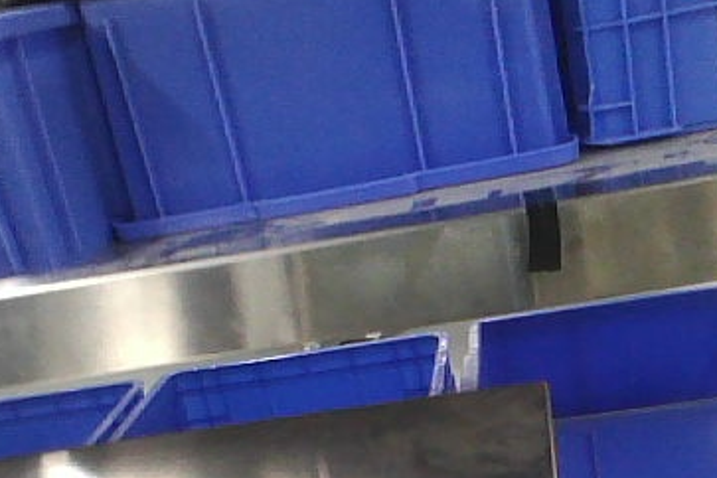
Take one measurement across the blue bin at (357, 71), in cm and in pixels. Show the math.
Real size ~ 29.8 cm
Opposite edges: (113, 120), (550, 33)
Size in pixels = sqrt((550 - 113)**2 + (120 - 33)**2) = 446 px
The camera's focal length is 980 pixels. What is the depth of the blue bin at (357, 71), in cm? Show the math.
Distance = focal length * real size / size in pixels = 980 * 29.8 / 446 = 65.5 cm
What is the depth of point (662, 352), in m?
1.312
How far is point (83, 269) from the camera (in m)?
0.611
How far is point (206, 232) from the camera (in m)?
0.677
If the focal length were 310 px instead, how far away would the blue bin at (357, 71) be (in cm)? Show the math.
Distance = focal length * real size / size in pixels = 310 * 29.8 / 446 = 20.7 cm
